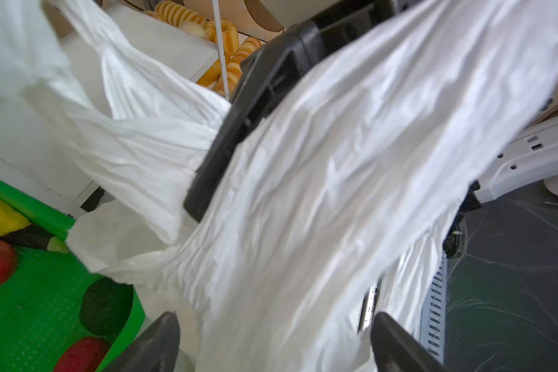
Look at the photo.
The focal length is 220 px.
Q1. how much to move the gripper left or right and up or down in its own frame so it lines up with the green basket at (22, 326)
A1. left 13.7in / down 7.7in

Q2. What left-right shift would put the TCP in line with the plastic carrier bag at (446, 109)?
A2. right 1.6in

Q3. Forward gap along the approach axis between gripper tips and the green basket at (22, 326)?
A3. 5.6in

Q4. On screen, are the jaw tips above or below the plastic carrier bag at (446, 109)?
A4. below

